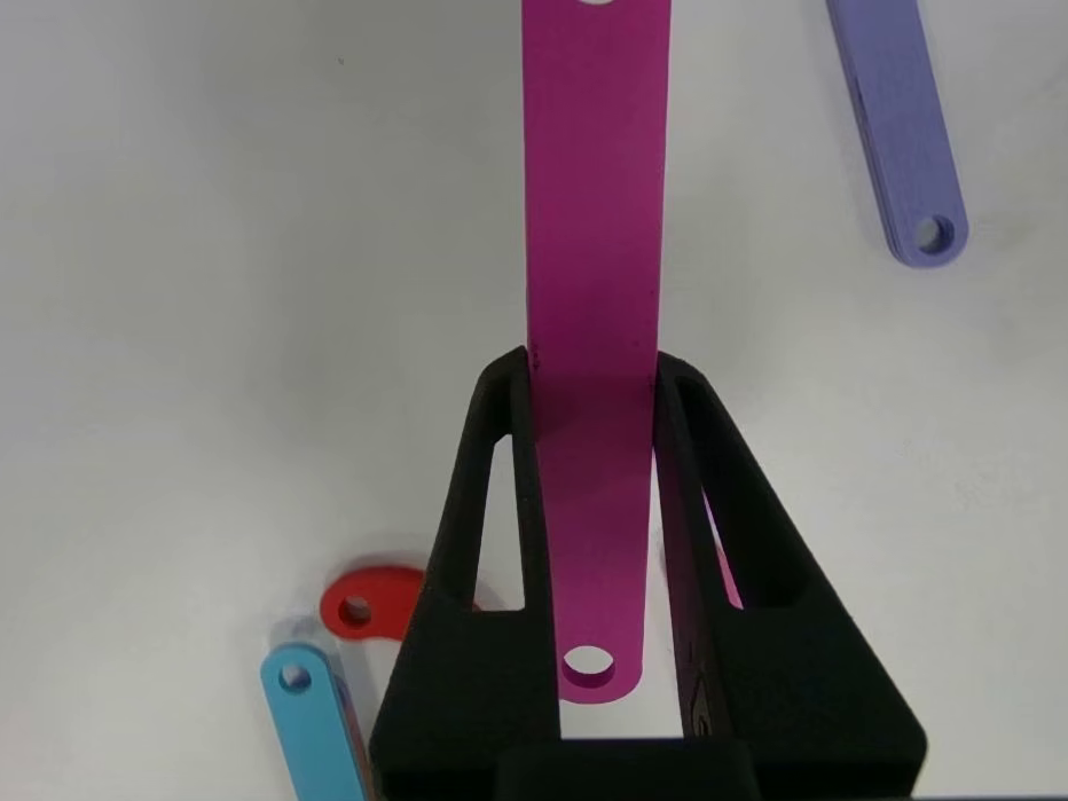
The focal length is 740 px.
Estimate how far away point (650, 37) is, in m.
0.105
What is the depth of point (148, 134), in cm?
20.0
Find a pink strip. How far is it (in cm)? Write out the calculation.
Position in the image: (594, 288)
Opposite edges: (527, 351), (657, 351)
Span in pixels = 657 - 527 = 130 px
Actual span ≈ 2.1 cm
Distance = focal length * actual span / span in pixels = 740 * 2.1 / 130 = 12.0 cm
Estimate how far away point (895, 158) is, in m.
0.186
